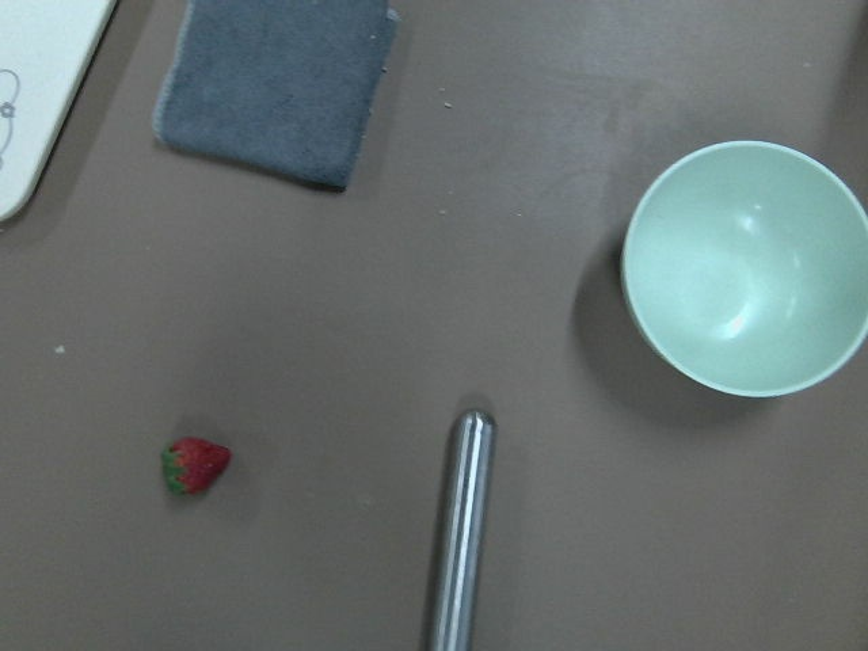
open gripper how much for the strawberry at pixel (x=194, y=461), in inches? 1.4 in
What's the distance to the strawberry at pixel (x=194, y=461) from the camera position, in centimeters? 34.7 cm
